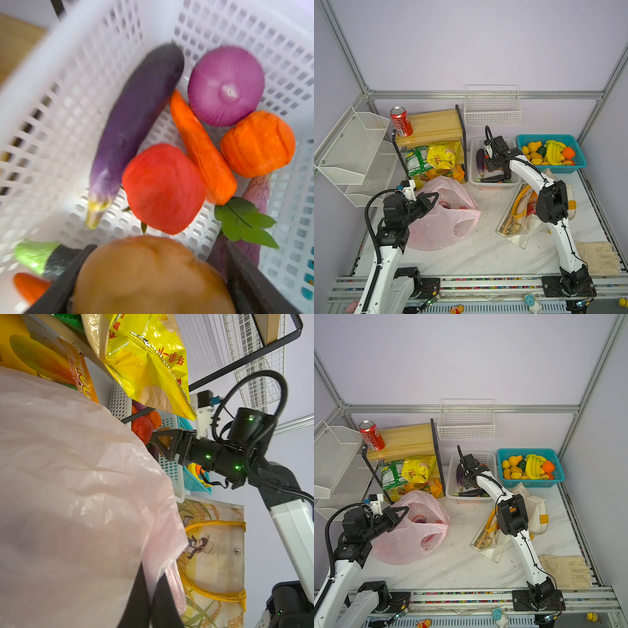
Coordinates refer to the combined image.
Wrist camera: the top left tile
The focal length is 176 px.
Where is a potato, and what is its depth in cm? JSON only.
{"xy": [152, 280], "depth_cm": 6.3}
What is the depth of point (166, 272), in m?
0.066
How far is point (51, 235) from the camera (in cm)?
17.5
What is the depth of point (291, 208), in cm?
17.7
